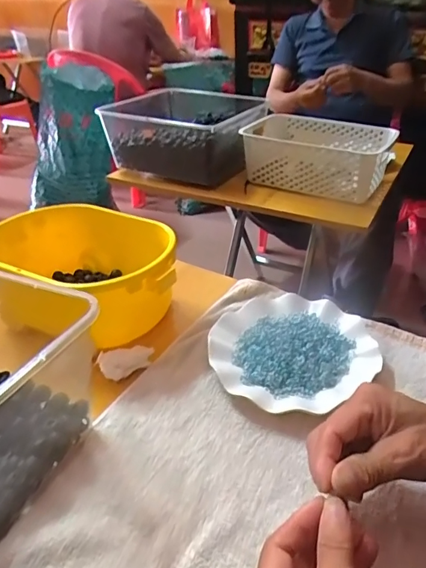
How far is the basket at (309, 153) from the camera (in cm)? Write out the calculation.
Opposite edges: (240, 134), (394, 155)
Physical size ≈ 34.7 cm
Apparent size = sqrt((394 - 240)^2 + (155 - 134)^2) = 155 px
Focal length ≈ 460 px
Distance = focal length * physical size / apparent size = 460 * 34.7 / 155 = 103.0 cm
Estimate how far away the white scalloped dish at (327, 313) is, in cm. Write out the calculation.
Opposite edges: (207, 356), (382, 356)
Physical size ≈ 19.9 cm
Apparent size = 382 - 207 = 175 px
Distance = focal length * physical size / apparent size = 460 * 19.9 / 175 = 52.3 cm
